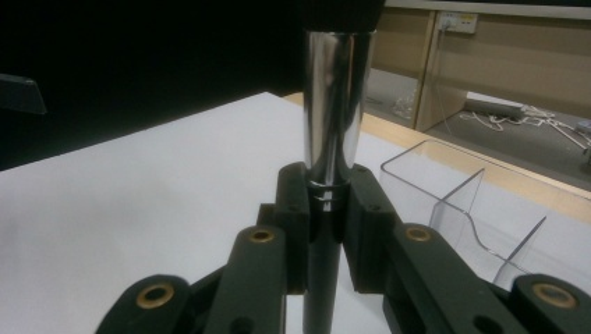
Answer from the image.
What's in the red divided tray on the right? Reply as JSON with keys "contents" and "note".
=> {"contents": null, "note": "The divided tray on the right is clear, not red, and nothing is visible in the part in view."}
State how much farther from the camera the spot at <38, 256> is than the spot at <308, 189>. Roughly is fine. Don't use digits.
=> Eight inches
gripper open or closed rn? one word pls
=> Closed
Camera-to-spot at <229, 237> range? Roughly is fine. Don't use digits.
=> Eleven inches
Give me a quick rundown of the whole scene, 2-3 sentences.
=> A black two-finger gripper is holding an upright stick-like object with a shiny metal section and a black handle over a white tabletop. A clear plastic divided tray sits on the right side of the table. Behind it are wooden panels with a wall socket and some white cables on the floor, and the upper left is very dark.
